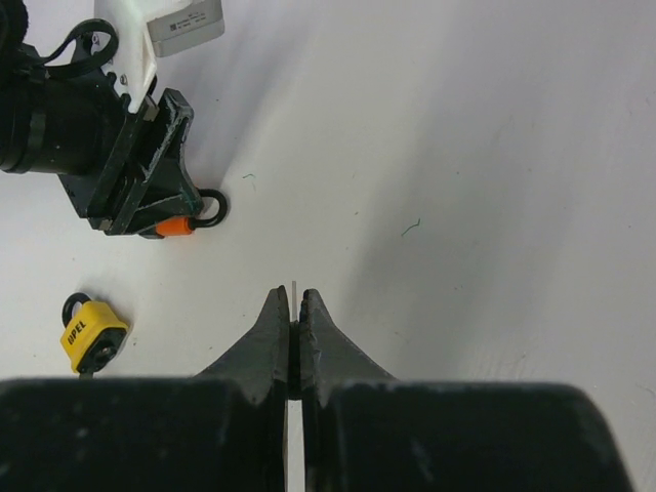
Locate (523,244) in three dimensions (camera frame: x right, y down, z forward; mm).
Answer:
(124, -1, 289)

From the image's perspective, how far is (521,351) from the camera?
0.276 m

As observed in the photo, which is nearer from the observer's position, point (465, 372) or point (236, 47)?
point (465, 372)

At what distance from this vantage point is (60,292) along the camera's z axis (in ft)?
1.242

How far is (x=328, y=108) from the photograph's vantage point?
1.143 ft

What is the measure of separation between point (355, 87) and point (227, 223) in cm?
14.7

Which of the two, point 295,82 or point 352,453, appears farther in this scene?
point 295,82

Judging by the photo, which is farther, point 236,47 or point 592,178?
point 236,47

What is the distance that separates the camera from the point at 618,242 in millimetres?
275

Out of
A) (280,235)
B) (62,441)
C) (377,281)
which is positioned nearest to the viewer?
(62,441)

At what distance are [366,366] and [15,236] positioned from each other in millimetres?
450

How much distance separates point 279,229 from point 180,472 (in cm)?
30.9

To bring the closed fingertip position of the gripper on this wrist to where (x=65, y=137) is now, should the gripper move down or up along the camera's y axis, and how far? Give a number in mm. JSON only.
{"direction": "up", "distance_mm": 75}

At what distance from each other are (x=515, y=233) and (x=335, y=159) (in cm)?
13.6

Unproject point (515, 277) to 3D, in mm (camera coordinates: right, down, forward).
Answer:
(117, 20, 286)

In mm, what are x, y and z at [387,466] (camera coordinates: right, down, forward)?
(4, 15, 31)

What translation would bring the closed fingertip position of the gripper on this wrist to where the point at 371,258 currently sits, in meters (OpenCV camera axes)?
(0.041, -0.008, 0.163)

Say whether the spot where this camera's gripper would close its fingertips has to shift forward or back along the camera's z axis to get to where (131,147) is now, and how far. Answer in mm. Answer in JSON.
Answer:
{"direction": "forward", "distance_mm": 96}

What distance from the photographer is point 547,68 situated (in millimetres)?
310

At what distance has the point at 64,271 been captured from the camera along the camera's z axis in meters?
0.383

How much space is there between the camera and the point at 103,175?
24.6cm

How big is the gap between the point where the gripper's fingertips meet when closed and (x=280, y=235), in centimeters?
18.9

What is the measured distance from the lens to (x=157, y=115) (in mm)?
246

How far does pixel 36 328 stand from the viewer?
14.85 inches

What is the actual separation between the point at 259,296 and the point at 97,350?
132 mm

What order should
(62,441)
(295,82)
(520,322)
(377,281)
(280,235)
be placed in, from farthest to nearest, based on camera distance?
(295,82) → (280,235) → (377,281) → (520,322) → (62,441)

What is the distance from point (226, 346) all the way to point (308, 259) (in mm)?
90
